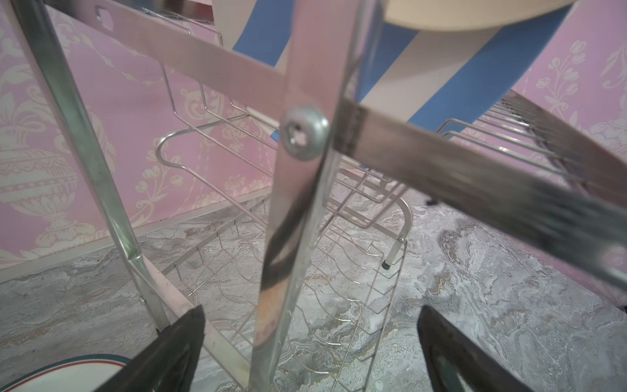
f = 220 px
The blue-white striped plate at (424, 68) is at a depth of 4.6 inches.
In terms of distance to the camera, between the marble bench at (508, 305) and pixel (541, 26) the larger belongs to the marble bench at (508, 305).
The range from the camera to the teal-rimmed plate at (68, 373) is 8.9 inches.
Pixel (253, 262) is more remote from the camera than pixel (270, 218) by 13.2 inches.
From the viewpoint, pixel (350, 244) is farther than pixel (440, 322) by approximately 15.5 inches.
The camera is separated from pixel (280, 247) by 2.4 inches.
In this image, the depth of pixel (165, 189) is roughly 16.3 inches.
